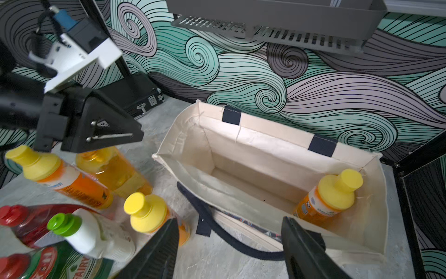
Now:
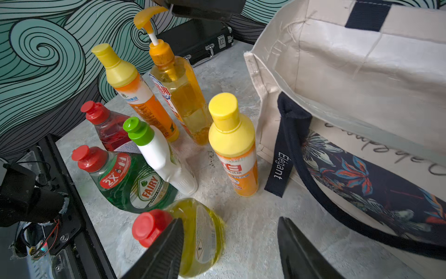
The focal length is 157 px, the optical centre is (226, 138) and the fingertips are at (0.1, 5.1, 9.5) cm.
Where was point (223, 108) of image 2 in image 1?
[133, 206]
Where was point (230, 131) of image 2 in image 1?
[144, 216]
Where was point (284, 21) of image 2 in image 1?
[184, 118]
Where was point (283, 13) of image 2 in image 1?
[183, 114]
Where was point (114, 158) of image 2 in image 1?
[37, 257]
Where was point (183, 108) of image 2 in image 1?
[113, 183]
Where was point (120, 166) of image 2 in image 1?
[45, 263]
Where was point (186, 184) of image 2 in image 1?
[122, 252]
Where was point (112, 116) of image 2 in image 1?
[31, 212]
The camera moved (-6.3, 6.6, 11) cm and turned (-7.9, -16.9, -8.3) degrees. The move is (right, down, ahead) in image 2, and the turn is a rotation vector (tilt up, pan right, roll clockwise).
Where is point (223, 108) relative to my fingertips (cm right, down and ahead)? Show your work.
Match in image 1: (133, 206)
Lens distortion: small, but non-square pixels can throw off triangulation
Estimated depth ≈ 14.1 cm
Right of the camera ≈ -0.3 cm
Down from the camera ≈ -2.5 cm
From the fingertips = (right, down, depth) - fingertips = (-0.3, -2.5, 14.1) - (0.1, 5.1, 9.5) = (-0.4, -7.6, 4.6) cm
Is that point where the fingertips would close? no
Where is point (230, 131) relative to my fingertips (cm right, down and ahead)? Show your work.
Match in image 1: (144, 216)
Lens distortion: small, but non-square pixels can throw off triangulation
Estimated depth ≈ 15.4 cm
Right of the camera = (x - centre x) × depth / focal length = (230 - 226) × 15.4 / 157 = 0.4 cm
Down from the camera = (y - centre y) × depth / focal length = (131 - 138) × 15.4 / 157 = -0.7 cm
From the fingertips = (right, down, depth) - fingertips = (0.4, -0.7, 15.4) - (0.1, 5.1, 9.5) = (0.3, -5.8, 5.9) cm
Is that point where the fingertips would close? no
